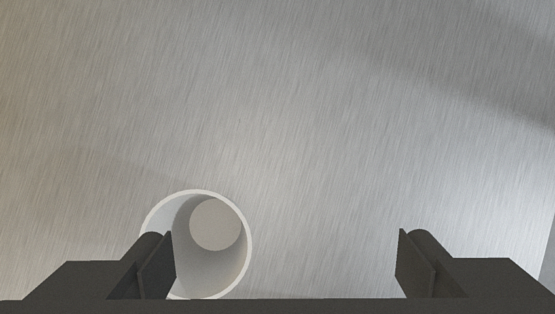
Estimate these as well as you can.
Aligning the TCP with the cup near column 203, row 242 requires a shift to the left.
Aligning the TCP with pixel column 132, row 86 requires a shift to the left.
Aligning the TCP with pixel column 230, row 195 requires a shift to the left.
